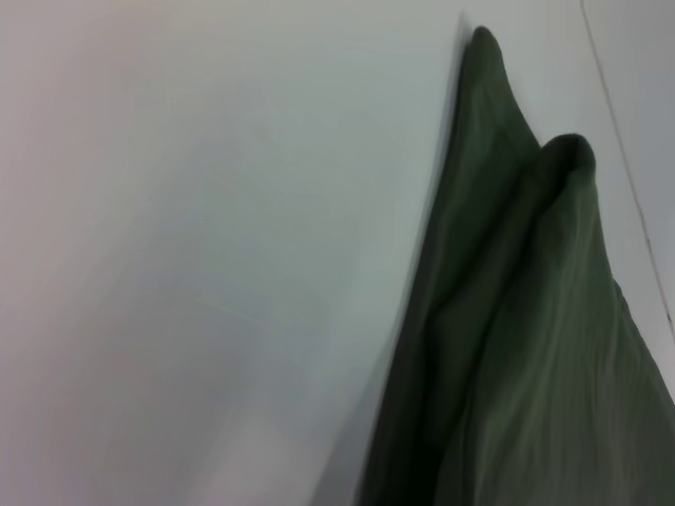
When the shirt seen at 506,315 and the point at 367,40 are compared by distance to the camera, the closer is the point at 367,40.
